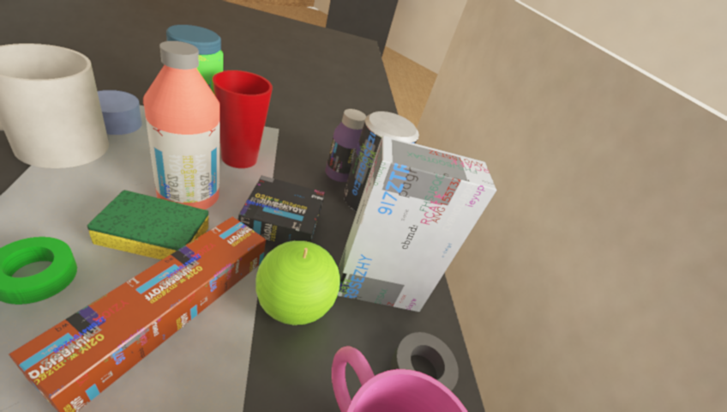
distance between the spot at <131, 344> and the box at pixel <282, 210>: 0.19 meters
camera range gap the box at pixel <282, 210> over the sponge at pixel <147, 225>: 0.06 meters
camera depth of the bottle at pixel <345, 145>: 0.47 meters
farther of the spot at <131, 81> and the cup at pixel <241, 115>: the spot at <131, 81>
